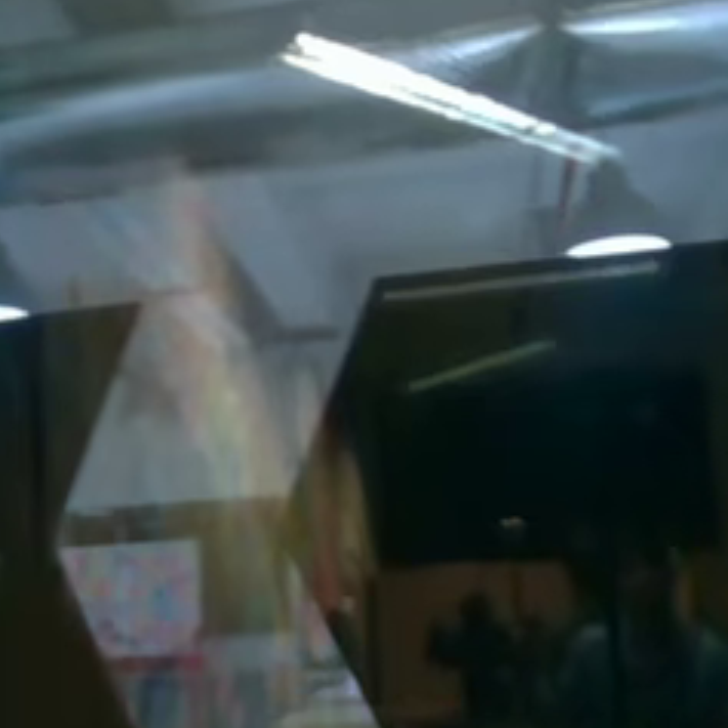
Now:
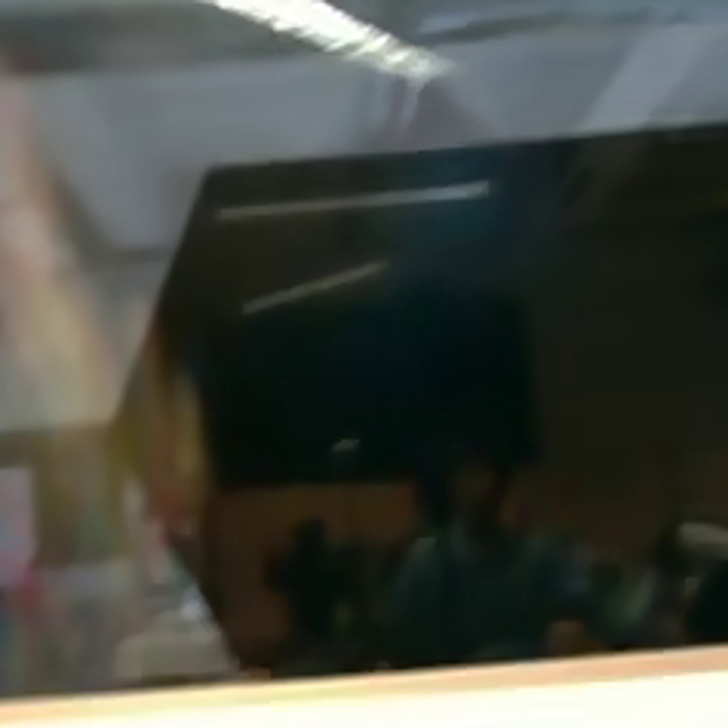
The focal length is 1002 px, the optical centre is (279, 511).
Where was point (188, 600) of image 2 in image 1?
[346, 679]
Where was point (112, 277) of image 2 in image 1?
[282, 357]
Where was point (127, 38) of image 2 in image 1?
[302, 134]
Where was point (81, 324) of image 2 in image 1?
[255, 411]
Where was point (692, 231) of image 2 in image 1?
out of view
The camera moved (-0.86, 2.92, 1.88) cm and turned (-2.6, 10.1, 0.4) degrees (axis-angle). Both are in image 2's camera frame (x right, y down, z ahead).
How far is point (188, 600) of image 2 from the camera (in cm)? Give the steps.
Match in image 1: (346, 679)
Lens distortion: small
Corrected for the turn = (346, 679) rotated by (2.6, -10.1, -0.4) degrees = (170, 633)
Disparity in y = 633 − 600 = 33 px
Pixels from centre = 633 − 511 = 122 px
Depth = (focal length × move down − pixels from centre × move ahead) ÷ disparity = (1002 × 2.92 − 122 × 1.88) ÷ 33 = (2925.84 − 229.36) ÷ 33 = 2696.48 ÷ 33 = 81.7 cm
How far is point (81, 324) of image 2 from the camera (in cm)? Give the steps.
Match in image 1: (255, 411)
Lens distortion: small
Corrected for the turn = (255, 411) rotated by (2.6, -10.1, -0.4) degrees = (74, 363)
Disparity in y = 363 − 324 = 39 px
Pixels from centre = 363 − 511 = -148 px
Depth = (focal length × move down − pixels from centre × move ahead) ÷ disparity = (1002 × 2.92 − (-148) × 1.88) ÷ 39 = (2925.84 − (-278.24)) ÷ 39 = 3204.08 ÷ 39 = 82.2 cm
